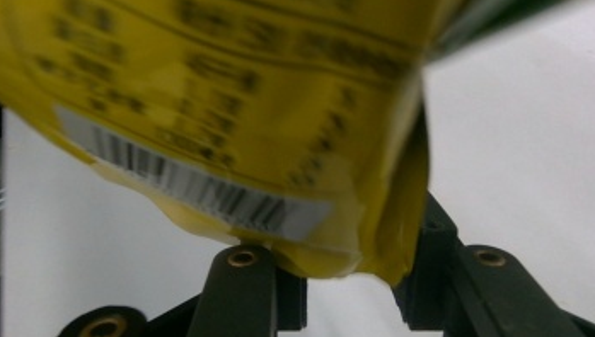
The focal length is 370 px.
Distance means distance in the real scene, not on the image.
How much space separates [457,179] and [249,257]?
0.15m

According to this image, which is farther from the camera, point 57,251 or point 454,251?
point 57,251

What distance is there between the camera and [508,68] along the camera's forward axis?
257 millimetres

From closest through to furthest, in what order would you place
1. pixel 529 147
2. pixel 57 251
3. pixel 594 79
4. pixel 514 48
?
pixel 57 251 < pixel 529 147 < pixel 594 79 < pixel 514 48

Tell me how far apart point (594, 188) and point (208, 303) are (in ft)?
0.68

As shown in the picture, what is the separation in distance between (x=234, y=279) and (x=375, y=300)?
0.10m

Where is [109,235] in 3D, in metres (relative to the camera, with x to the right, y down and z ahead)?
(-0.091, 0.033, 0.184)

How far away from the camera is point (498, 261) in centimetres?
7.0

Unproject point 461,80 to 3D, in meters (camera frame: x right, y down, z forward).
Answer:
(0.113, -0.060, 0.251)

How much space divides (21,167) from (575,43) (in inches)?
15.24

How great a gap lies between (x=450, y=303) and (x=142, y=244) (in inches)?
5.89

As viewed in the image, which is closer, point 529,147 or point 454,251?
point 454,251

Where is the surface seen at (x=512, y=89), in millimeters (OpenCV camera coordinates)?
(143, -53, 241)

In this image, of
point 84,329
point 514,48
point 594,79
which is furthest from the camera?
point 514,48

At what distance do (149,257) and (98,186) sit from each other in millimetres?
61

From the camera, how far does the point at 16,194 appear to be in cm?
20.6

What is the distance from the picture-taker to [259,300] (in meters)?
0.06

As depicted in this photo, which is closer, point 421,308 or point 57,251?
point 421,308

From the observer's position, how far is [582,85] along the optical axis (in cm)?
23.9

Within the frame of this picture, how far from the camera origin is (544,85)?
0.24 metres

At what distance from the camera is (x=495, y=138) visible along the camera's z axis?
211 millimetres

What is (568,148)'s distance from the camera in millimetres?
202

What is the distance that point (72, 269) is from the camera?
0.565 ft
